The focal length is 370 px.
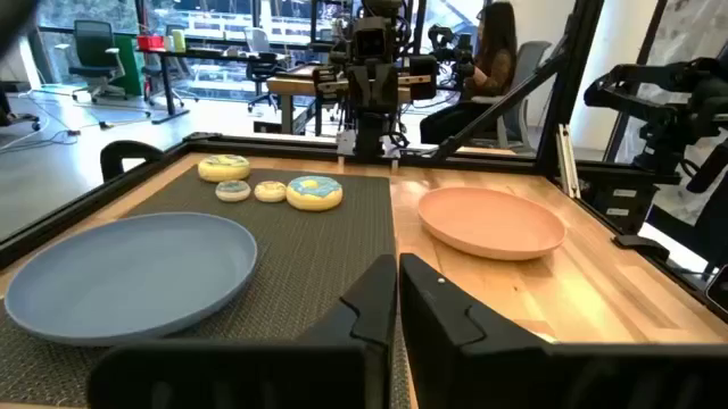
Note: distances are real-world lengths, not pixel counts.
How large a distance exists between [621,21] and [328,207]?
350.8 cm

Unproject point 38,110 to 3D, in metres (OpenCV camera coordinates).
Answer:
(-3.246, -0.976, 3.599)

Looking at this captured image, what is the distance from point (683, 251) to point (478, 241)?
254.7 centimetres

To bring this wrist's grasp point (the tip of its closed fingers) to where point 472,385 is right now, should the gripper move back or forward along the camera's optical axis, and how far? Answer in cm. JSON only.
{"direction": "back", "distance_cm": 5.7}

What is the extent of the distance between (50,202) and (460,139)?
8.139ft

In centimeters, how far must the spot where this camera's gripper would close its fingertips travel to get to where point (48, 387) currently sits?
27.4

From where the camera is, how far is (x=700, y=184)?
709 mm

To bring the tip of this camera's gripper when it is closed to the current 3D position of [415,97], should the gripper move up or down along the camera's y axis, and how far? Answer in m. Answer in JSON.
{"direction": "up", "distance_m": 0.191}

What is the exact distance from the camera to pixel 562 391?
3.6 centimetres

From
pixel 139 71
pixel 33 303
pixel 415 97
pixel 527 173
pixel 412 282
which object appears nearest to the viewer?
pixel 412 282

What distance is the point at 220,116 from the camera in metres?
3.813

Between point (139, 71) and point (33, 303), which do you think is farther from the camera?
point (139, 71)

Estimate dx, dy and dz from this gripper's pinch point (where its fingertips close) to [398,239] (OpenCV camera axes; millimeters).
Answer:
(29, 17, 346)

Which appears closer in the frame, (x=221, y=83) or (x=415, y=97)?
(x=415, y=97)

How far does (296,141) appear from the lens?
0.771 m

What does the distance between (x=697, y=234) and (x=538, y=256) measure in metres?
2.454

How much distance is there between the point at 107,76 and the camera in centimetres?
376.5

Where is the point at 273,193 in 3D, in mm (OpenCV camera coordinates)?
(-133, -23, 525)

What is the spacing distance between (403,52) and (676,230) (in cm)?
257.5

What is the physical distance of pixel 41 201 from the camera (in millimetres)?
2141

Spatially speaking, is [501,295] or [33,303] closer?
[33,303]

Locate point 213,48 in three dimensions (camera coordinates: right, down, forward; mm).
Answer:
(-1581, -1660, 3762)

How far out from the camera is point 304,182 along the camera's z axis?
0.542m

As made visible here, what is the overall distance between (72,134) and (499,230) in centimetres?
391.1

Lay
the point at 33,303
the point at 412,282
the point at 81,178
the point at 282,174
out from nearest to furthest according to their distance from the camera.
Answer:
the point at 412,282
the point at 33,303
the point at 282,174
the point at 81,178

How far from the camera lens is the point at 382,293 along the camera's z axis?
78 mm

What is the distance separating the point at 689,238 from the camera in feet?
7.173
